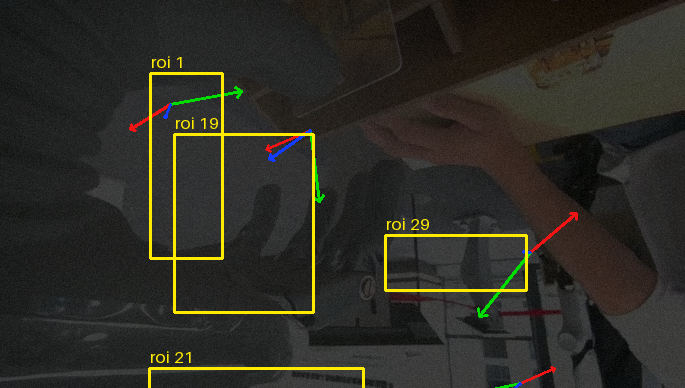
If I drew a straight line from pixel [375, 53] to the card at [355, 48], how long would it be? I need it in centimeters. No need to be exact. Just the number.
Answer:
1
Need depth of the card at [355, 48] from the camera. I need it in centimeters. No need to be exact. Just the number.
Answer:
13
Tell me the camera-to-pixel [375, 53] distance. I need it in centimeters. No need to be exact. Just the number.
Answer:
12
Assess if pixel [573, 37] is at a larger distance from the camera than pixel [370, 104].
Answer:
No
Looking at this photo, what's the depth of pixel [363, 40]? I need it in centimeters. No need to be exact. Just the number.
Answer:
12
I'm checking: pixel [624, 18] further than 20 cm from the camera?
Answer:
No
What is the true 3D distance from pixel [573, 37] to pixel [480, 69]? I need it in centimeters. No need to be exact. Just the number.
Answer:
3
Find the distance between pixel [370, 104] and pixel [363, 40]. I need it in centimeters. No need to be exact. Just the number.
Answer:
3
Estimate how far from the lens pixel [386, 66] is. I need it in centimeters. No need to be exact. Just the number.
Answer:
12
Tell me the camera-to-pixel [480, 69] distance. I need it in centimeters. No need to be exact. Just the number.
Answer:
13
